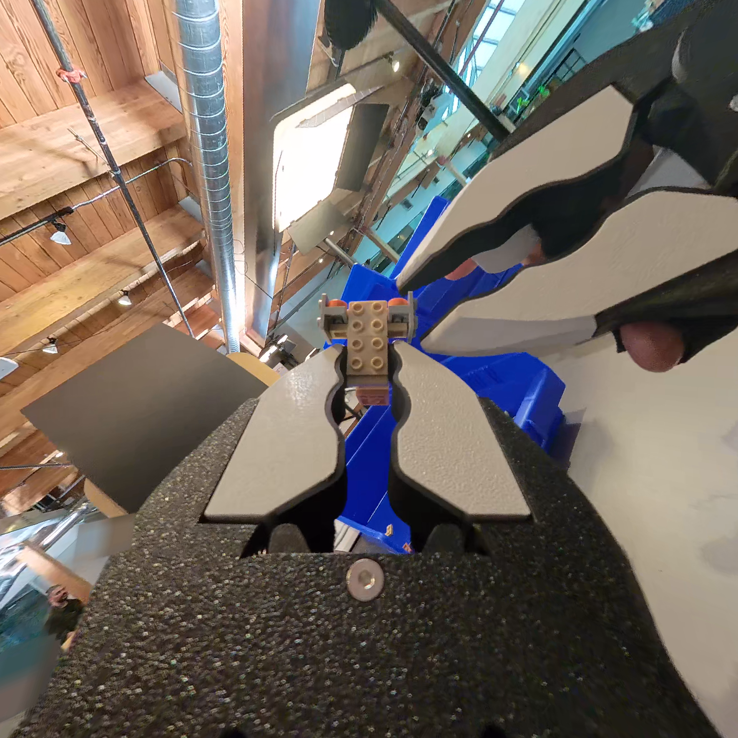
**Question:** How far back from the lens is the surface at x=703, y=718? I need it in m.
**Answer:** 0.04 m

**Question:** Length of the straight line joining the surface at x=461, y=52 and the surface at x=580, y=47? I need it in m.
**Answer:** 1.67 m

**Question:** What is the distance between the camera and the surface at x=1, y=331? I need it in m.
**Answer:** 2.60 m

**Question:** Taking 0.068 m as the threshold, is the surface at x=732, y=607 beyond it from the camera? Answer yes or no.
**Answer:** Yes

**Question:** Please identify which of the surface at x=580, y=47 and the surface at x=42, y=101 is nearest the camera.
**Answer:** The surface at x=42, y=101

**Question:** Where along the depth axis is the surface at x=461, y=52, counting from the camera? I need it in m.
**Answer:** 4.73 m

**Question:** Check whether the distance from the camera to the surface at x=305, y=474 is below 0.05 m. Answer yes or no.
**Answer:** No

